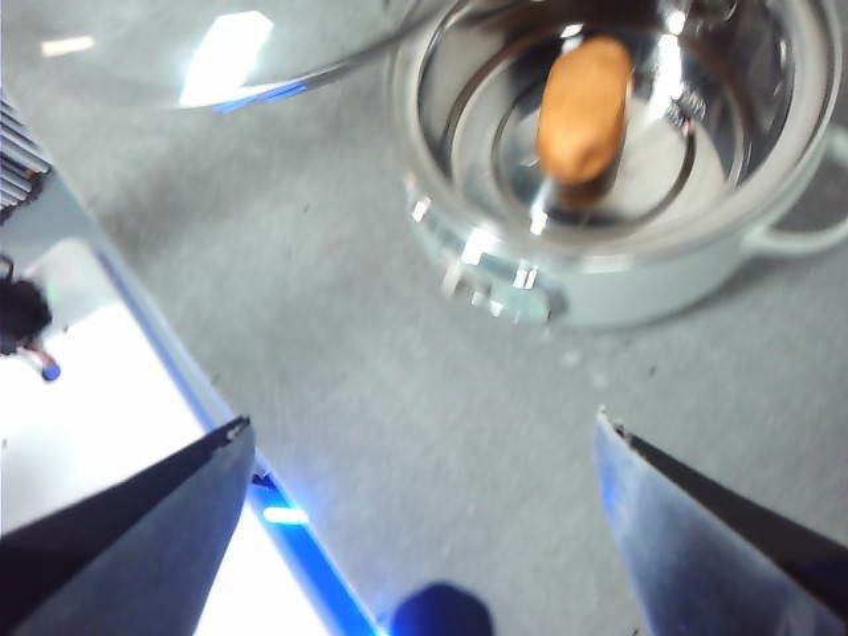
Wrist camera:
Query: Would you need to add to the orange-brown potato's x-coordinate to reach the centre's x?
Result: no
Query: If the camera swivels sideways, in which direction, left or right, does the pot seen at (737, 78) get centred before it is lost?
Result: right
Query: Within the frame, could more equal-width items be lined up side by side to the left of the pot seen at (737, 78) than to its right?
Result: yes
